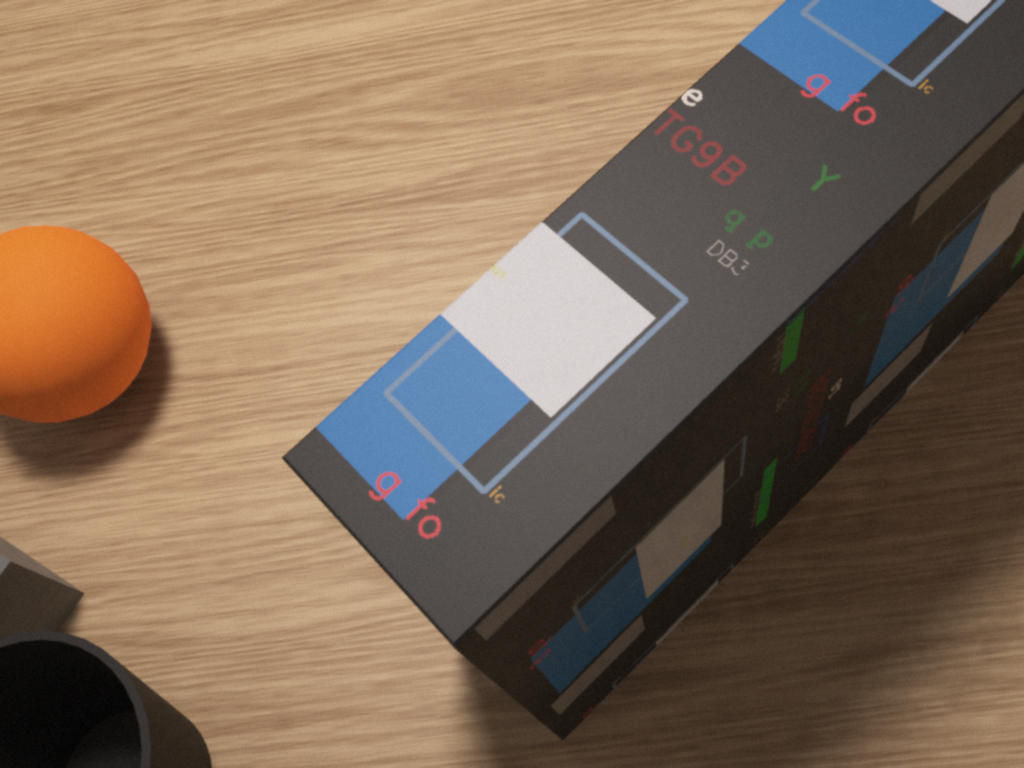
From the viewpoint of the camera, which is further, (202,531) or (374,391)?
(202,531)

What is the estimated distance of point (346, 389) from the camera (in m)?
0.49

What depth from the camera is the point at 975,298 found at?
415 millimetres

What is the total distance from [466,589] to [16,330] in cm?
27.9

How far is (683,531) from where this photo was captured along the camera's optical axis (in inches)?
12.68

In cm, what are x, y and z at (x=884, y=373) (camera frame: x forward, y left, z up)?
(38.4, -12.6, 0.4)

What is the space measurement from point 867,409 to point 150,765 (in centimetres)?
27.1

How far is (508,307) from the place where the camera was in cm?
26.4

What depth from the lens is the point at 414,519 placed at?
247 millimetres

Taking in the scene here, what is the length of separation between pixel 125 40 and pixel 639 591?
0.42 meters

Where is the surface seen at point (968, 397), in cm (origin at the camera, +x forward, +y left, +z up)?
(44.6, -18.0, -0.5)

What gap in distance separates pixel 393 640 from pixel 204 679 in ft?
0.26

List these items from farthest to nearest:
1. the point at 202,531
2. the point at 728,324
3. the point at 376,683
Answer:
the point at 202,531 > the point at 376,683 > the point at 728,324

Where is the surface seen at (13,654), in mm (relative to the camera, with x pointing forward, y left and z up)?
(386, 170, -92)

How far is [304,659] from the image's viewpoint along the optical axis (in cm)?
44.7

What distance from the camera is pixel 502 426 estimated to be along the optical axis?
252 mm

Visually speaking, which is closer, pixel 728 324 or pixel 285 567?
pixel 728 324

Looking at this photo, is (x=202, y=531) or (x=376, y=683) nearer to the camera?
(x=376, y=683)

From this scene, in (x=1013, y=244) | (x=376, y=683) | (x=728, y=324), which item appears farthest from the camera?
(x=376, y=683)

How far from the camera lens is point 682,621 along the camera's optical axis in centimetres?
43.0

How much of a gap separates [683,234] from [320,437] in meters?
0.10

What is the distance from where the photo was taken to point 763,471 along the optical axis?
0.35m

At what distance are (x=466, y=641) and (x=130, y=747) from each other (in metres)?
0.26
